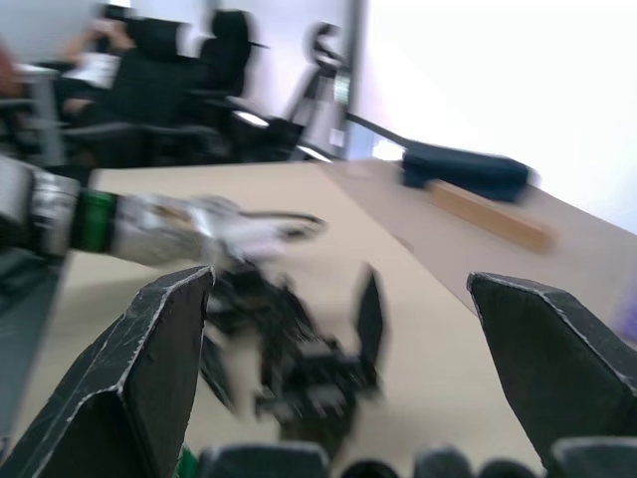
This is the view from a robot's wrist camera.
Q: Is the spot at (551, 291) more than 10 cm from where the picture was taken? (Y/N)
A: N
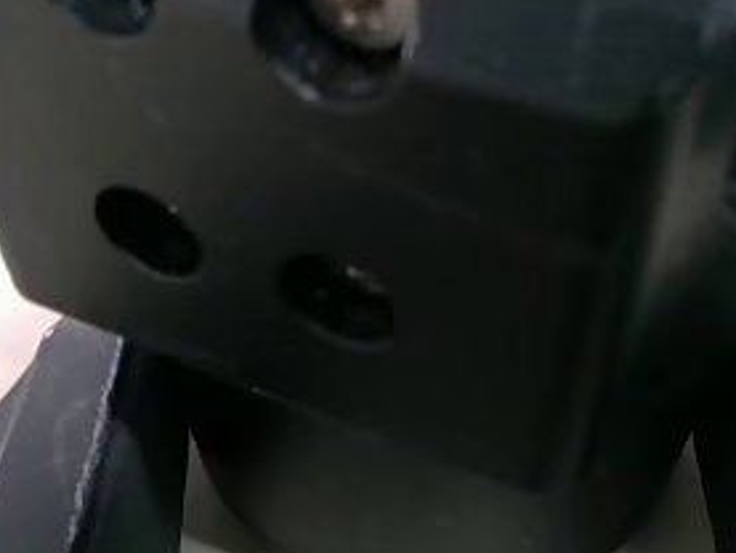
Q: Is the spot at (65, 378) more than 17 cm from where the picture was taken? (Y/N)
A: N
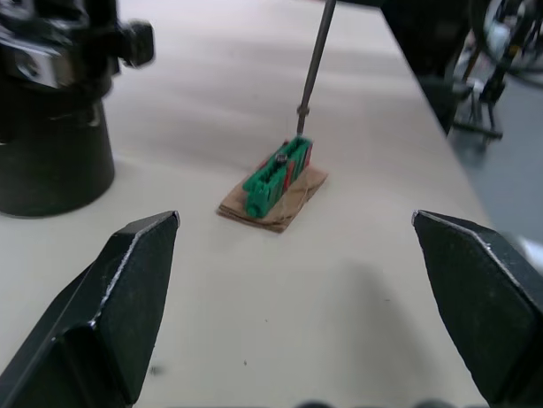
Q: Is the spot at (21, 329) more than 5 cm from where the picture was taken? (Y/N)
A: Y
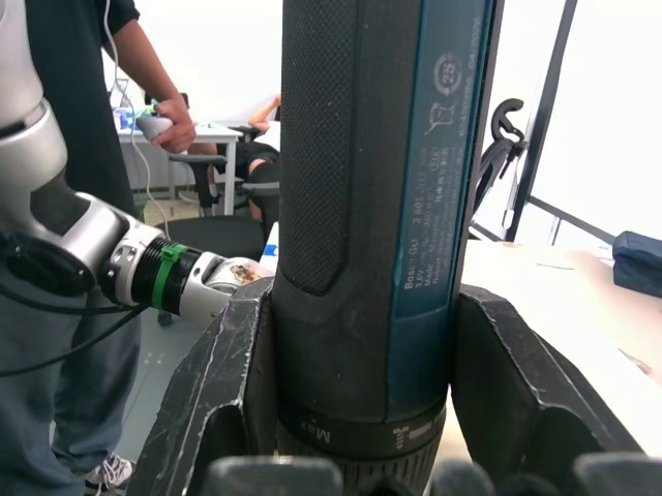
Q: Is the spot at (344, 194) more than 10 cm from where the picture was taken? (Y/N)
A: N
